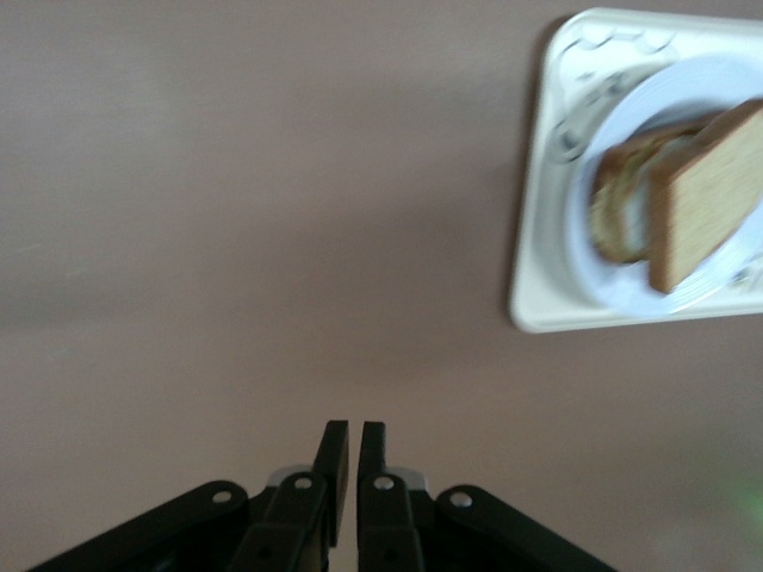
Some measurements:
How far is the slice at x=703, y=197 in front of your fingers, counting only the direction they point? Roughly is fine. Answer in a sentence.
The remaining forward travel before the fingers are even with the slice at x=703, y=197 is 17 cm.
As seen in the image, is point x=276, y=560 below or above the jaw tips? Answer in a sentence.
In the image, point x=276, y=560 is below the jaw tips.
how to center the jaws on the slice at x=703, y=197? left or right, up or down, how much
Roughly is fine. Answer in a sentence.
Before approaching the slice at x=703, y=197, the arm must first move 24 cm right and 11 cm up.
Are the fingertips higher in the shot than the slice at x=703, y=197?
No.
